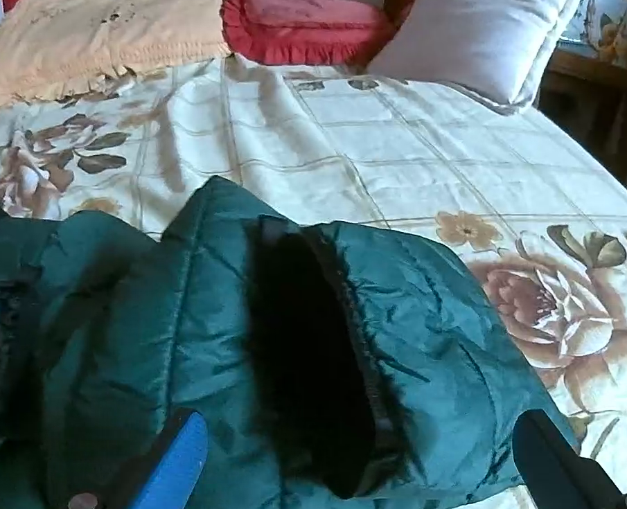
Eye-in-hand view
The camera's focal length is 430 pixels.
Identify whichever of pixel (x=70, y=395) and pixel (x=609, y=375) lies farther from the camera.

pixel (x=609, y=375)

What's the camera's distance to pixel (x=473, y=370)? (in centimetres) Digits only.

14.8

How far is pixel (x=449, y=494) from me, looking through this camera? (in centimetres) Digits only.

13.1

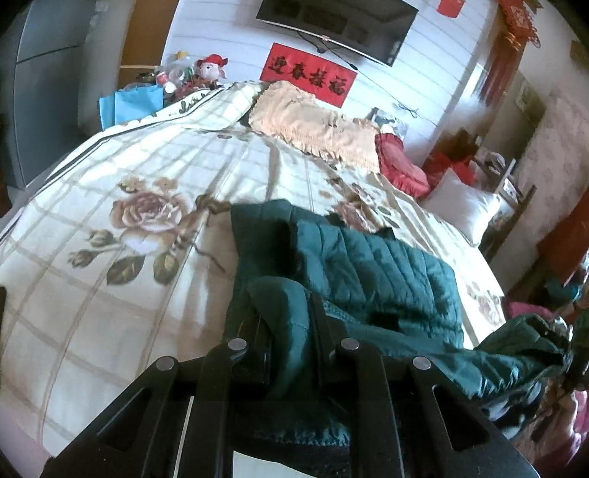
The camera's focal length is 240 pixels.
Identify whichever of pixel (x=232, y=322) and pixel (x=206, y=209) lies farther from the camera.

pixel (x=206, y=209)

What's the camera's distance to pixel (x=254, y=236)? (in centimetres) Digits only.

33.2

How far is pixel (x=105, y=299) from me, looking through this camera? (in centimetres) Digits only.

22.4

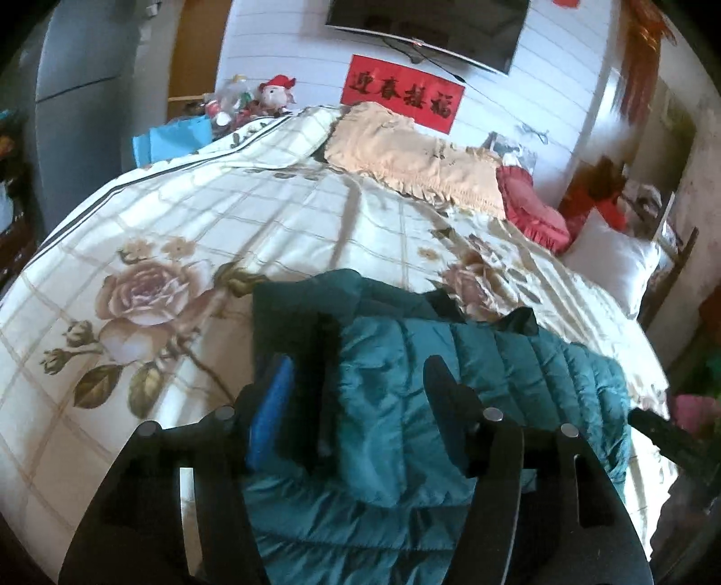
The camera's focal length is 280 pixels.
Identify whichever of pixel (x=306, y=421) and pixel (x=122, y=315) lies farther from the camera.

pixel (x=122, y=315)

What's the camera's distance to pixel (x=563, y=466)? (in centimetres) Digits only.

4.7

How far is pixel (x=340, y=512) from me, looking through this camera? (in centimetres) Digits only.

13.7

